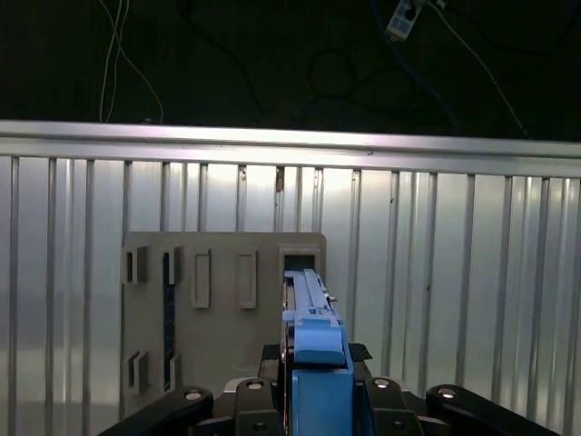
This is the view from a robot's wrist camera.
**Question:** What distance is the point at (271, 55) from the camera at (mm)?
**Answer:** 1182 millimetres

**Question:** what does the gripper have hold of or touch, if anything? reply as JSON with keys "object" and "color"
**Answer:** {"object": "long narrow part", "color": "blue"}

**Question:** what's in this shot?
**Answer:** A wrist-camera view of black gripper jaws around a blue part, in front of a grey slotted plate and a ribbed silver metal surface, with loose cables in the dark area behind.

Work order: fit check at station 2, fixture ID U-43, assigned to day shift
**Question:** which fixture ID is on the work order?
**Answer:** U-43

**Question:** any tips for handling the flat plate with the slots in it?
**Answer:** Hold it by its outer edges and keep clear of the slots and raised tabs.

